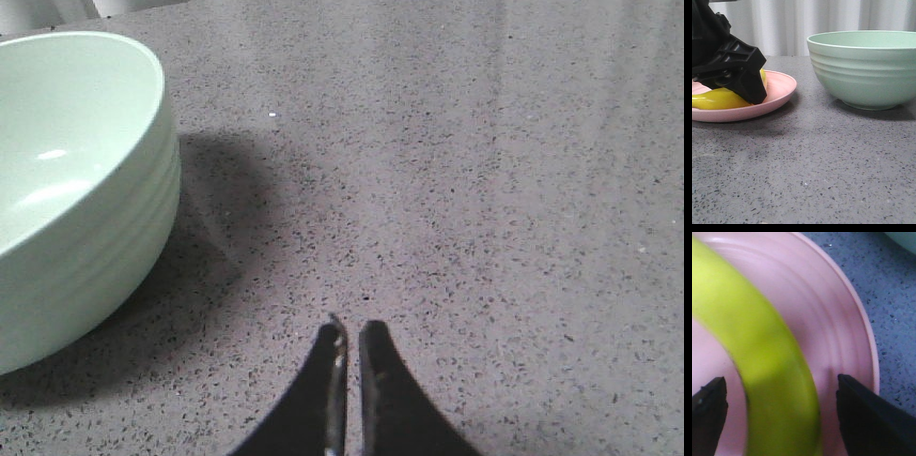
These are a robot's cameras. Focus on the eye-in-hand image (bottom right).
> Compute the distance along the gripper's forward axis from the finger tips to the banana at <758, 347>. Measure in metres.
I'd say 0.025m.
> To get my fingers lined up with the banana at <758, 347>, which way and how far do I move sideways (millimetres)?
It's 13mm to the left.
